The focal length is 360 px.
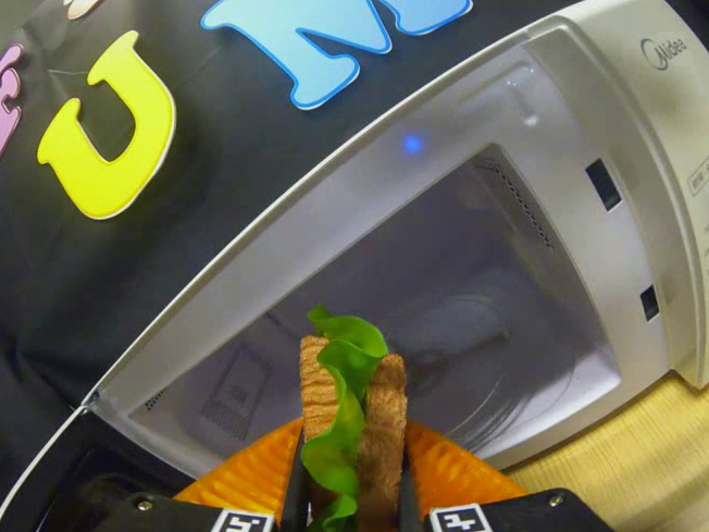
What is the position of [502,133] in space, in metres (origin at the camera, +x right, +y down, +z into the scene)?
(0.052, -0.052, 0.105)

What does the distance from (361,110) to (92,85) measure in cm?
49.1

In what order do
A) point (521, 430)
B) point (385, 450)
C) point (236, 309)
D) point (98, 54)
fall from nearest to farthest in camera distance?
point (385, 450), point (236, 309), point (521, 430), point (98, 54)

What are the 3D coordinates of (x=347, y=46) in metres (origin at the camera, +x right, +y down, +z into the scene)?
(-0.008, -0.354, 0.404)

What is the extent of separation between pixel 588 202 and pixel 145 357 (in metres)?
0.219

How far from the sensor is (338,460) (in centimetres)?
9.4

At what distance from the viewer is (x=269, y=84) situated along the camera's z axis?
0.423 metres

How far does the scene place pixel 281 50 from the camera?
16.03 inches

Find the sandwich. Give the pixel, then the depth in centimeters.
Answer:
(353, 424), 10.2 centimeters

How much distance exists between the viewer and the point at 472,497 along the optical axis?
7.3 centimetres

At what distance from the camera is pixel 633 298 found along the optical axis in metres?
0.132

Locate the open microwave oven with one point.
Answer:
(627, 201)

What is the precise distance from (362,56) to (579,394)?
0.503 metres

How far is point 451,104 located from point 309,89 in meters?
0.399

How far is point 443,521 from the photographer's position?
0.058 meters

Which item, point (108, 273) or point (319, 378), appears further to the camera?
point (108, 273)

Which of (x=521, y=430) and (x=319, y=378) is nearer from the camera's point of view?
(x=319, y=378)

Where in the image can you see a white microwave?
(627, 158)

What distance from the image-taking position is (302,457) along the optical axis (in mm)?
93

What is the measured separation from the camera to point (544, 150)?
0.107 m
